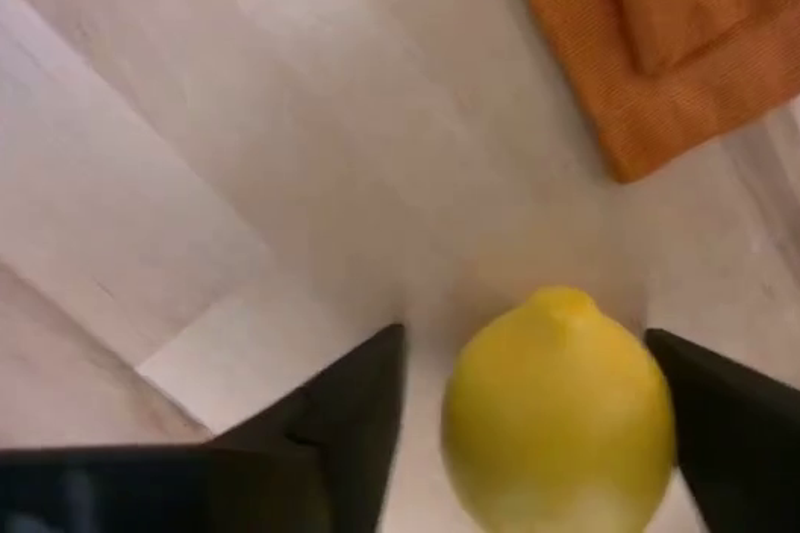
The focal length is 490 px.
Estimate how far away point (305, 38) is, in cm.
8.8
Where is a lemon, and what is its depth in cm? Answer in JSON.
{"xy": [556, 409], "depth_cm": 8.1}
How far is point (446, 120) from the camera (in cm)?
9.6
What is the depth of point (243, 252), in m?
0.104
